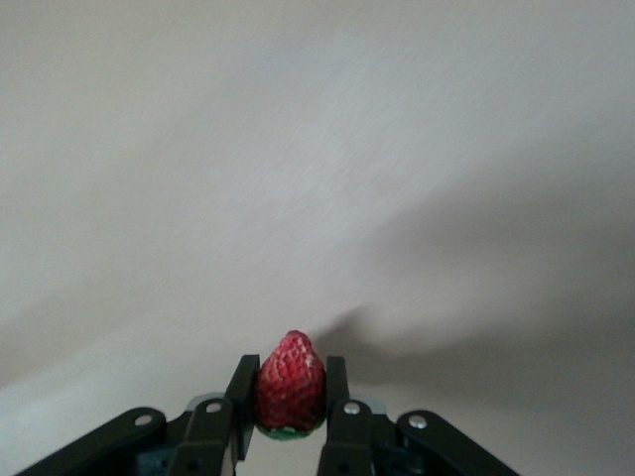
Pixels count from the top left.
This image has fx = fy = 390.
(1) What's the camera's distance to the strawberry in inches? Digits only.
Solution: 5.1
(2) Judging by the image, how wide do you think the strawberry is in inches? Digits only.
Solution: 1.0
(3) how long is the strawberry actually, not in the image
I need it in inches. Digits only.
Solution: 1.4
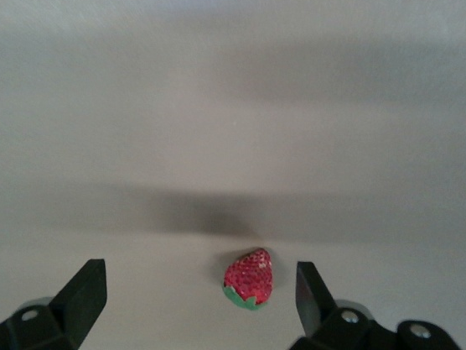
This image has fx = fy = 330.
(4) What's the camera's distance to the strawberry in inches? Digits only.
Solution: 7.8
